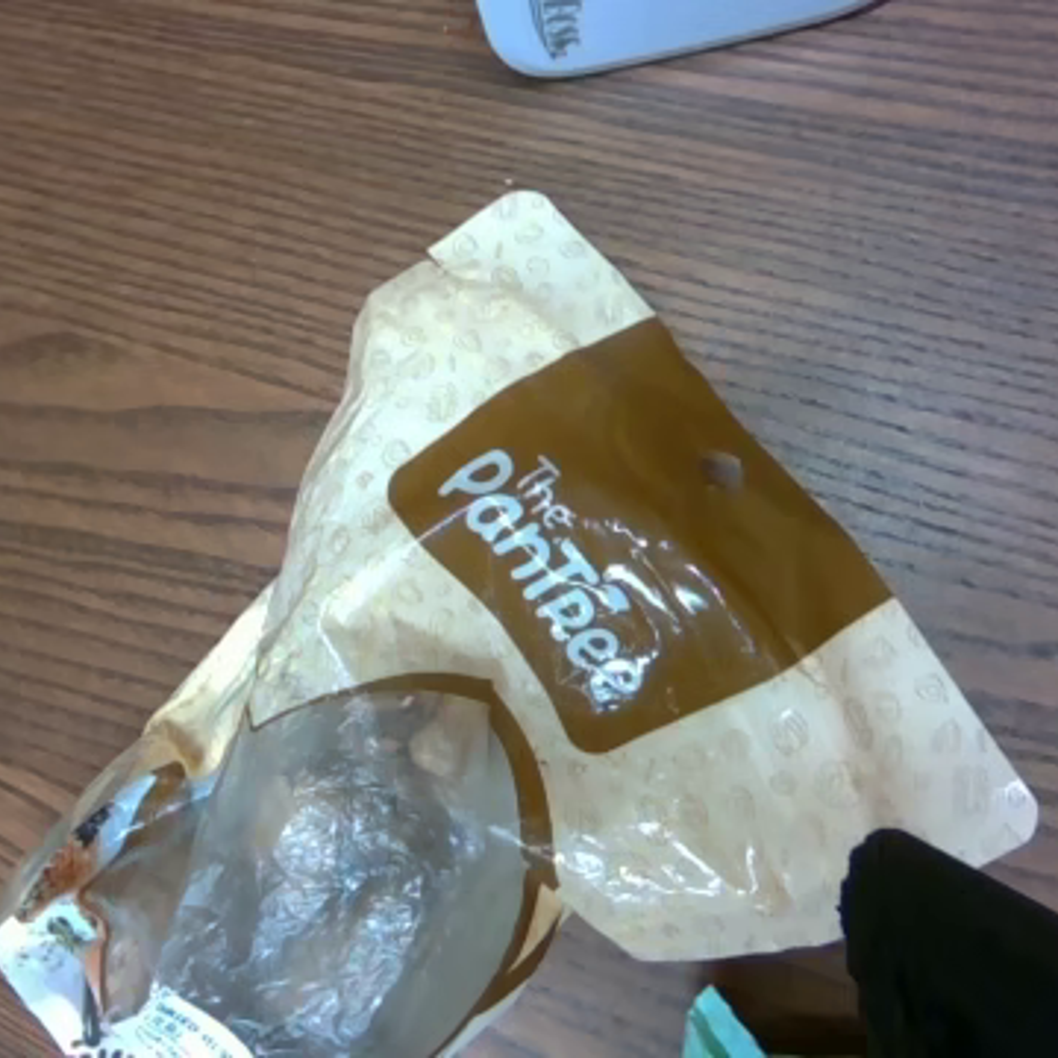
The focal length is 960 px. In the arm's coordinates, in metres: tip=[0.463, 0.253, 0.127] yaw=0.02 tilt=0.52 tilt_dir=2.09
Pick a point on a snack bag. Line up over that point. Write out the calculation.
Snack bag: pixel (577, 695)
Spot straight below the gripper: (511, 725)
Offset right in the image ≈ 0.012 m
Offset up in the image ≈ 0.006 m
Image right, in the arm's axes = (cos(yaw), sin(yaw)) = (cos(0.02), sin(0.02)) = (1.000, 0.020)
Image up, in the arm's axes = (-sin(yaw), cos(yaw)) = (-0.020, 1.000)
Move = offset right · image right + offset up · image up = 0.012 · (1.000, 0.020) + 0.006 · (-0.020, 1.000) = (0.012, 0.006) m
Goal = tip + move = (0.463, 0.253) + (0.012, 0.006) = (0.475, 0.259) m
Length of the move = √(0.012² + 0.006²) = 0.013 m
Lined up already (within 0.02 m)? 0.013 < 0.02, so yes
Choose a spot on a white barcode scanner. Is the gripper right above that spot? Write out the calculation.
White barcode scanner: pixel (577, 48)
Spot straight below the gripper: (511, 725)
Offset right in the image ≈ 0.010 m
Offset up in the image ≈ 0.144 m
Image right, in the arm's axes = (cos(yaw), sin(yaw)) = (cos(0.02), sin(0.02)) = (1.000, 0.020)
Image up, in the arm's axes = (-sin(yaw), cos(yaw)) = (-0.020, 1.000)
Move = offset right · image right + offset up · image up = 0.010 · (1.000, 0.020) + 0.144 · (-0.020, 1.000) = (0.007, 0.144) m
Goal = tip + move = (0.463, 0.253) + (0.007, 0.144) = (0.470, 0.397) m
Length of the move = √(0.007² + 0.144²) = 0.144 m
Lined up (within 0.02 m)? 0.144 ≥ 0.02, so no
